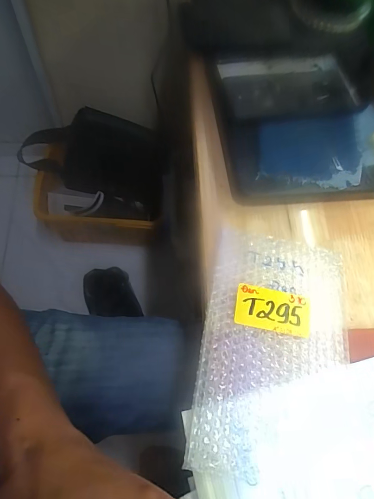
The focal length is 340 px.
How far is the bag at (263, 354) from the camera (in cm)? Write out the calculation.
Opposite edges: (292, 241), (252, 484)
True span ≈ 22.1 cm
Span in pixels = √((292 − 252)² + (484 − 241)²) = 246 px
Distance = focal length × true span / span in pixels = 340 × 22.1 / 246 = 30.5 cm
